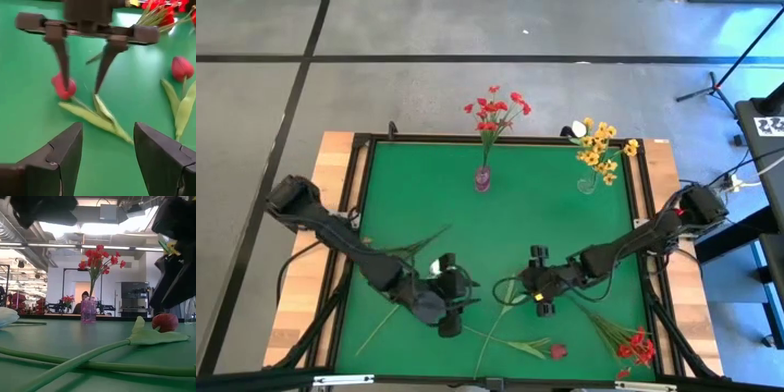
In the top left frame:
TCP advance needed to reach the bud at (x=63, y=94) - 0.168m
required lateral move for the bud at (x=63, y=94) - Left
